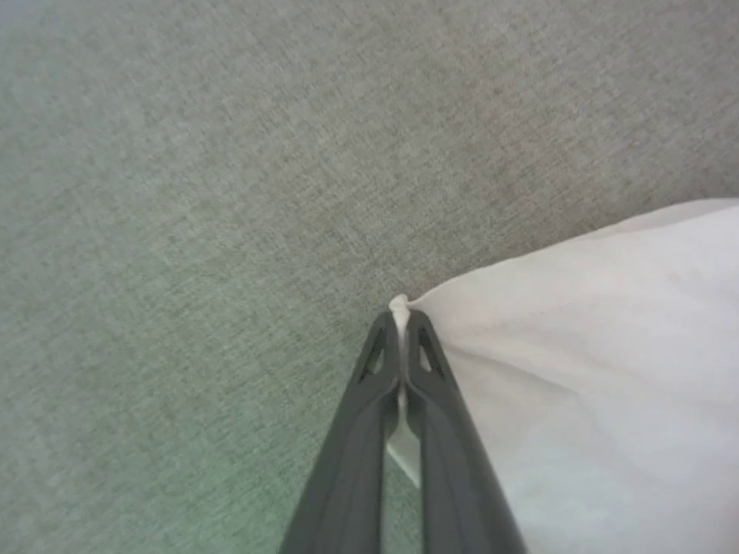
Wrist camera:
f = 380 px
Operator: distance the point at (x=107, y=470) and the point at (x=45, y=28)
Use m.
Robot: 0.136 m
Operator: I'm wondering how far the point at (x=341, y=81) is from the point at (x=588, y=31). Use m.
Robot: 0.078 m
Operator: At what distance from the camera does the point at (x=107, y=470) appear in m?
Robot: 0.109 m
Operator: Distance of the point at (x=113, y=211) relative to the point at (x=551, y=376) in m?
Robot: 0.131 m
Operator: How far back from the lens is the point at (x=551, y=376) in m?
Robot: 0.098 m
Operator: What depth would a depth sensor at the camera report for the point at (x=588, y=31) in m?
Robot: 0.107 m
